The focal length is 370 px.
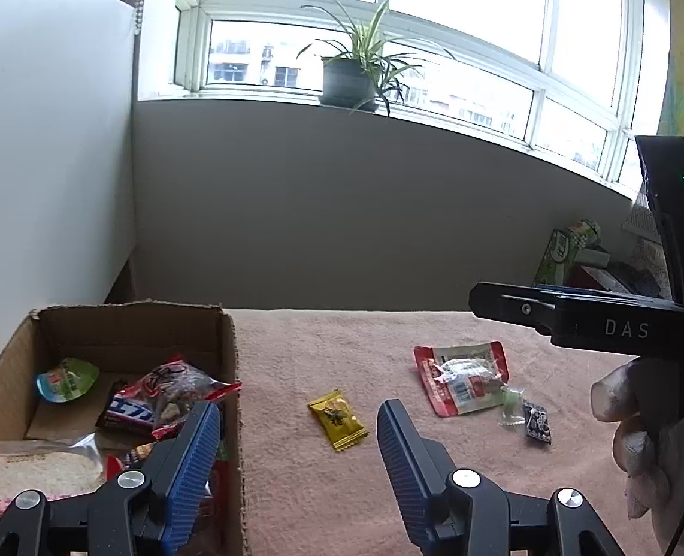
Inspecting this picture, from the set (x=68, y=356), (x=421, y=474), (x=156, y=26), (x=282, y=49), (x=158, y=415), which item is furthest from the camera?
(x=282, y=49)

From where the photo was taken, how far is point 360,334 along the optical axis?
366mm

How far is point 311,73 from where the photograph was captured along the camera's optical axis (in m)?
1.328

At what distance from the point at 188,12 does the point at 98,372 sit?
1.380 m

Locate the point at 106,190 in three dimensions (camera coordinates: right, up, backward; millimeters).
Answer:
(-394, 159, -524)

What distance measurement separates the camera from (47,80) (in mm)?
274

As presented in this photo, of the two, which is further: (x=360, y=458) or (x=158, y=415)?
(x=360, y=458)

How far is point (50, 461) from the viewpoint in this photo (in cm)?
12.4

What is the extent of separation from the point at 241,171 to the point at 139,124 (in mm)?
239

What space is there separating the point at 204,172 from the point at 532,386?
0.684m

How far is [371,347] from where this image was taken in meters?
0.350

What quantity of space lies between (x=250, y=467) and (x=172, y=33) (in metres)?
1.385

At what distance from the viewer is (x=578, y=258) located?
905 mm

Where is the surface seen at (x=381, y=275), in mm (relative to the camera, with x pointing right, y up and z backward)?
(98, 6, -920)

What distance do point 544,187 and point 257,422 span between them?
97.8 centimetres

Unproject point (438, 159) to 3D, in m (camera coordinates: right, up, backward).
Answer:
(0.224, 0.274, -0.800)

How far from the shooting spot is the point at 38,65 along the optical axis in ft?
0.804

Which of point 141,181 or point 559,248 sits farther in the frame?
point 559,248

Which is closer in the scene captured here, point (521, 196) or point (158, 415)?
point (158, 415)

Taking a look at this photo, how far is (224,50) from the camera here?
1197mm

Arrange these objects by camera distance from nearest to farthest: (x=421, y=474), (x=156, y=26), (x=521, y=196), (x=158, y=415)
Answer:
(x=421, y=474) < (x=158, y=415) < (x=156, y=26) < (x=521, y=196)

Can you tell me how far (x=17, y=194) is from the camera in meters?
0.260

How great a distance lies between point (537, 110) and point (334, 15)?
3.604 ft
